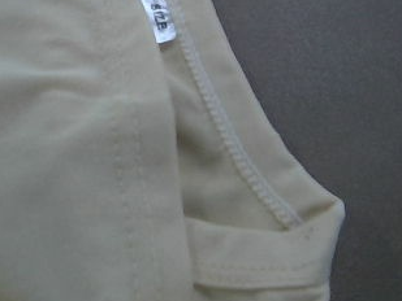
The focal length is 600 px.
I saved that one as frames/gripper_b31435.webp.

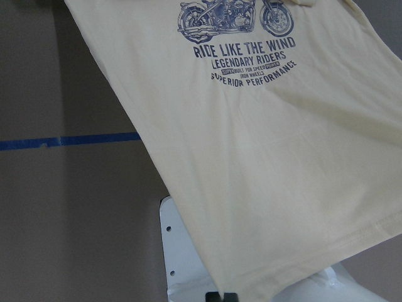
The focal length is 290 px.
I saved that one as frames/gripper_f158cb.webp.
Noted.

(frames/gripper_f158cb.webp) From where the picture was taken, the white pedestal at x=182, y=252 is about 14.2 inches away.
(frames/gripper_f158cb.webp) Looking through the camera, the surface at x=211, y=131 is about 11.3 inches away.
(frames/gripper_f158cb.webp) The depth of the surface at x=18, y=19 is 12.2 inches.
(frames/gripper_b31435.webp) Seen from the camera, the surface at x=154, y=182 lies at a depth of 6.8 inches.
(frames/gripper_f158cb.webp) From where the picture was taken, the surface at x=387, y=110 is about 15.0 inches away.
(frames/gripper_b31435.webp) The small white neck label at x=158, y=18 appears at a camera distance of 7.9 inches.
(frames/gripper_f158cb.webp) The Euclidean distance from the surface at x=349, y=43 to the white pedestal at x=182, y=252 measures 14.5 inches.
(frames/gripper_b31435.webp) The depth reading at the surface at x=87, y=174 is 6.8 inches.
